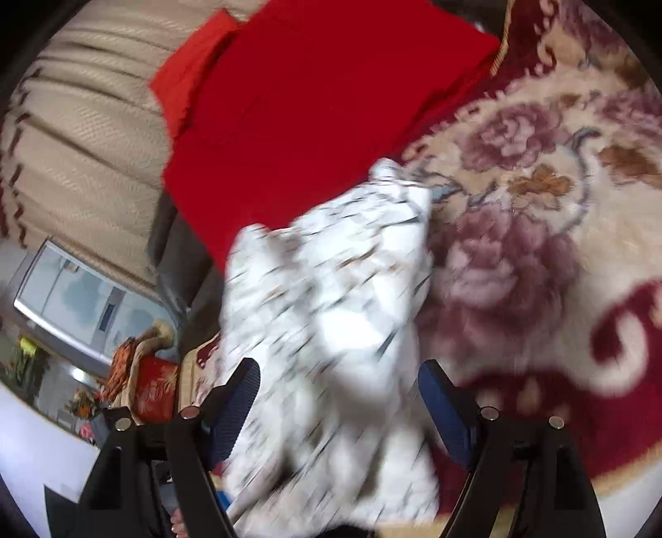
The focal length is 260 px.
Q: which one is more distant the flowery blanket at pixel 538,231 or the spot at 255,156
Format: JSON
A: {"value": "spot at 255,156"}
Q: What's the distance to the spot at 441,169 from the camera position? [centimeters] Format: JSON
A: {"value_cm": 25.1}
Q: What is the depth value of the red cloth at pixel 313,106? [centimeters] Format: JSON
A: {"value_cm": 39.2}
Q: Out of the spot at 326,151 and the spot at 459,85, which is closer in? Format: JSON
A: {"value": "spot at 459,85"}
Q: Find the depth of the spot at 422,233. [centimeters] Format: JSON
A: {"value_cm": 17.2}
